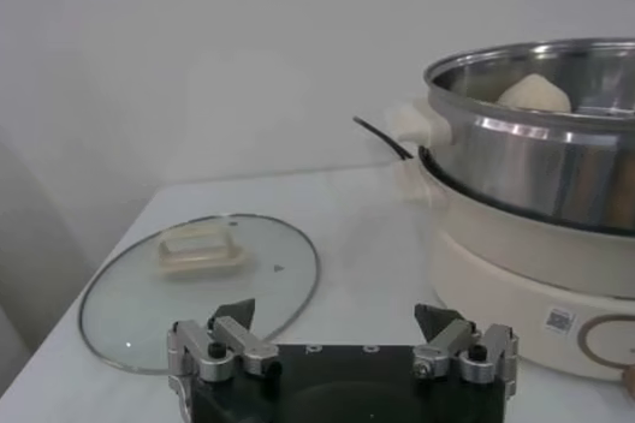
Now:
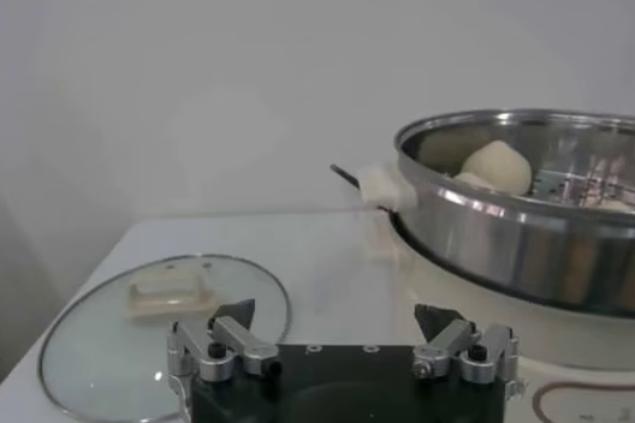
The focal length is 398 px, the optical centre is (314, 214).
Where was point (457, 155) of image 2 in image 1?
[491, 92]
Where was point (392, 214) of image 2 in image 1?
[424, 155]
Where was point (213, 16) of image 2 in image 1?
out of view
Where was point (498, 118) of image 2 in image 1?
[534, 52]
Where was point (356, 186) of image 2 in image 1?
[382, 137]
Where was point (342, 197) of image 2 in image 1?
[367, 153]
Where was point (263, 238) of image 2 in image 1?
[289, 197]
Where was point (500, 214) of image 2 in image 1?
[544, 136]
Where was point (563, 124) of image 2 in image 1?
[607, 53]
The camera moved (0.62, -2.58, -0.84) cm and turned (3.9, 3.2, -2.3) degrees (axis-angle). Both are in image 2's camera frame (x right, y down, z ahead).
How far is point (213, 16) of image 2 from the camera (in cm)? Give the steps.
Same point in image 1: out of view, so can't triangulate
Estimated depth ≈ 57.2 cm
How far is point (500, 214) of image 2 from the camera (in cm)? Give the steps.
Same point in image 1: (544, 136)
Lens distortion: small
Corrected for the turn = (544, 136) rotated by (-3.9, -3.2, 2.3) degrees = (515, 174)
Parallax in y = 174 - 214 = -40 px
Pixels from centre = 174 - 214 = -40 px
Depth = (focal length * move down - pixels from centre * move ahead) / parallax = (398 * (-2.58) - (-40) * (-0.84)) / (-40) = (-1026.84 - 33.6) / (-40) = -1060.44 / (-40) = 26.5 cm
